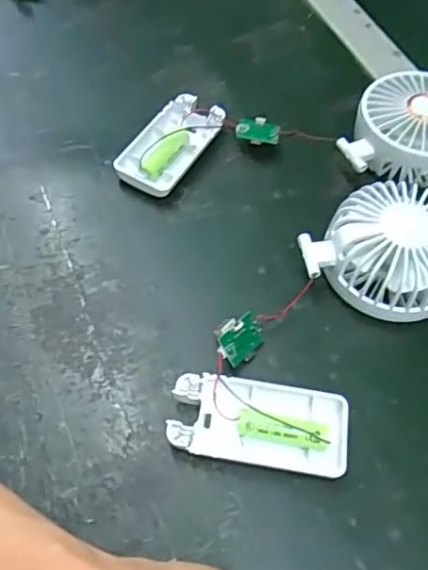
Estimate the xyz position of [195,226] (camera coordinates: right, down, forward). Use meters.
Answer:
(-0.013, -0.041, 0.406)

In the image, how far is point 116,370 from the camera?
13.47 inches

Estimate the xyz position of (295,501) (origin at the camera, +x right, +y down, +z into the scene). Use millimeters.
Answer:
(43, 113, 305)

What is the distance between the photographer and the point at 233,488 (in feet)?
1.017

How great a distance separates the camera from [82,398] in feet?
1.089

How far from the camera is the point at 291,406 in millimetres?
324

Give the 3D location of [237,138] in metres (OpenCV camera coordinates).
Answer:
(0.017, -0.110, 0.441)

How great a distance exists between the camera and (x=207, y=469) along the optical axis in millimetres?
315

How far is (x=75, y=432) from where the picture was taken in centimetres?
32.1

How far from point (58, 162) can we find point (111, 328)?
0.477ft

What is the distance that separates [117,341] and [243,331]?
7.7 centimetres

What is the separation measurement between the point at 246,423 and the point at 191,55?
34.5cm

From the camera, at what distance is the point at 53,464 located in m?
0.309

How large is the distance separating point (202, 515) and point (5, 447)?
112 mm

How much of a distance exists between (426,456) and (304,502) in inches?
2.95

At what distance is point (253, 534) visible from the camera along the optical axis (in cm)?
29.8

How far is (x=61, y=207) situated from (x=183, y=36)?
0.224 m

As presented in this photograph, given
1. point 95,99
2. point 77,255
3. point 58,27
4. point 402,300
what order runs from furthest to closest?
point 58,27
point 95,99
point 77,255
point 402,300

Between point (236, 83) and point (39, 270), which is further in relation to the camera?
point (236, 83)

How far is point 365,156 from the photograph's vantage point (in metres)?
0.417

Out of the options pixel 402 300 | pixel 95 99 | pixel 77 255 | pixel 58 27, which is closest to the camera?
pixel 402 300

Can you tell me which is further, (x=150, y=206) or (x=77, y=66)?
(x=77, y=66)
